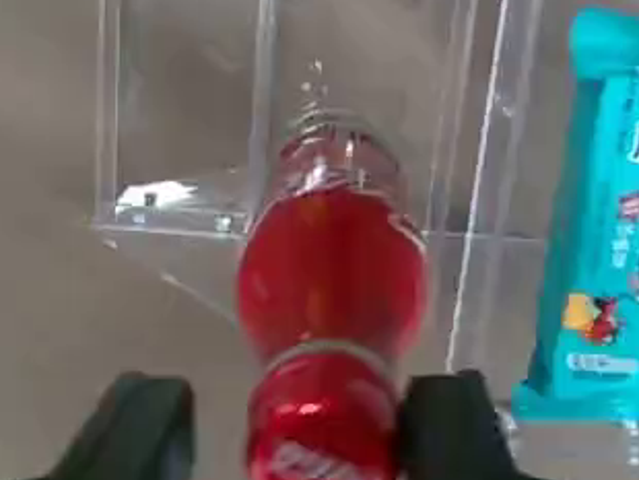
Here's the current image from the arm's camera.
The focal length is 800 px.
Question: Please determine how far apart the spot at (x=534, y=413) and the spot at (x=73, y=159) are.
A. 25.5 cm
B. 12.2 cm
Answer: A.

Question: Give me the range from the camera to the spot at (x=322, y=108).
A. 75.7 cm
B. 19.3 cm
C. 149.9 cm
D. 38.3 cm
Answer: D.

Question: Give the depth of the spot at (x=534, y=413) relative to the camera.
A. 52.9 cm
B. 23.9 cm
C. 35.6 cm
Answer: B.

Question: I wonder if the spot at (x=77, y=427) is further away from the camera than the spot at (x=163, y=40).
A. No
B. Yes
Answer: B.

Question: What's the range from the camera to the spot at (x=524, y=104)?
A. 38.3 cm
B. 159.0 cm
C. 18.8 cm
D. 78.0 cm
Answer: A.

